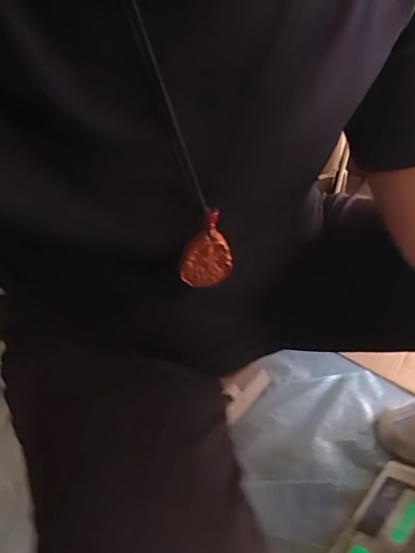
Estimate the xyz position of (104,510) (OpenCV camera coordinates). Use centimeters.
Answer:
(-6.8, 15.6, 28.6)

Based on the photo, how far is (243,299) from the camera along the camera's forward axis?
371 millimetres

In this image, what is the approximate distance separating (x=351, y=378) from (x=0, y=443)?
0.579 meters

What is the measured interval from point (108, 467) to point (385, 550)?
0.413 meters

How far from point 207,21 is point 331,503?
0.617 meters

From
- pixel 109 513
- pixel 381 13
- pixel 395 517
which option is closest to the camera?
pixel 381 13

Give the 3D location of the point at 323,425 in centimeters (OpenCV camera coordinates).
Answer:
(18.2, 23.2, 67.3)

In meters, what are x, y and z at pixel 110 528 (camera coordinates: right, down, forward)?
(-0.062, 0.162, 0.276)

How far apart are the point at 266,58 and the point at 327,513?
591mm

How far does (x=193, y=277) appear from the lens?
0.934ft

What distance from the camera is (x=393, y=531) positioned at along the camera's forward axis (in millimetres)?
540

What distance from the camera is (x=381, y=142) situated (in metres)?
0.316

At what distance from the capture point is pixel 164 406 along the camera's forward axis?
33.9 centimetres

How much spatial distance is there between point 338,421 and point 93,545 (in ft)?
1.641

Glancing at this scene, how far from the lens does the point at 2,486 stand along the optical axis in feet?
2.106

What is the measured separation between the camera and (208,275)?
0.287 metres

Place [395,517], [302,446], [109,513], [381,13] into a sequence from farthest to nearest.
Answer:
1. [302,446]
2. [395,517]
3. [109,513]
4. [381,13]

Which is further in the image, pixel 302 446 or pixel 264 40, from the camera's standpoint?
pixel 302 446

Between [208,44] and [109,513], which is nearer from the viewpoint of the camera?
[208,44]

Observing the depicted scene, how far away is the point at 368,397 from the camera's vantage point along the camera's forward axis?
71.3 centimetres

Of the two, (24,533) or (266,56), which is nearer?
(266,56)

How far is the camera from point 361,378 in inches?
29.11

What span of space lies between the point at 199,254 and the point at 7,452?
0.576m
